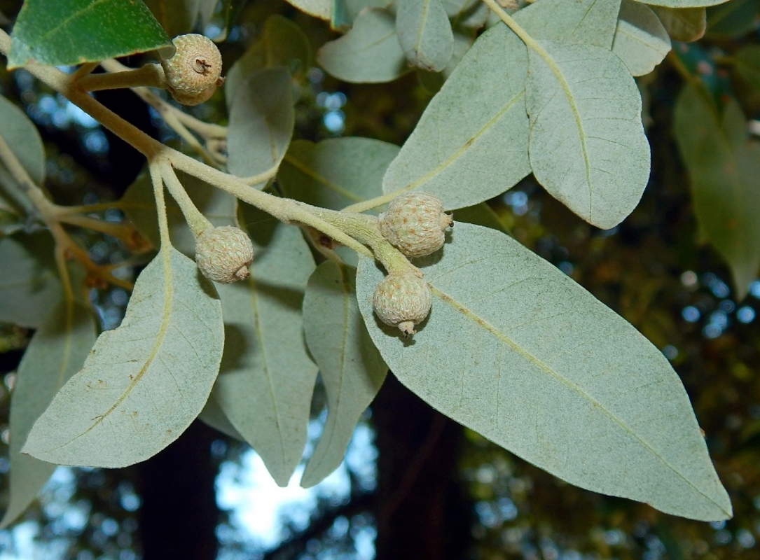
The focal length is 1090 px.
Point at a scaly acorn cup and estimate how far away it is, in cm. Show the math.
Location: (193, 69)
Edge pixels: (189, 104), (197, 34)
Size in pixels = sqrt((197 - 189)**2 + (104 - 34)**2) = 70 px
Physical size ~ 1.1 cm
Distance from the camera = focal length * physical size / size in pixels = 1090 * 1.1 / 70 = 17.1 cm
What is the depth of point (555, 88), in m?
0.185
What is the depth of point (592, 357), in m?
0.172
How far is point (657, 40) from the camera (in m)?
0.195
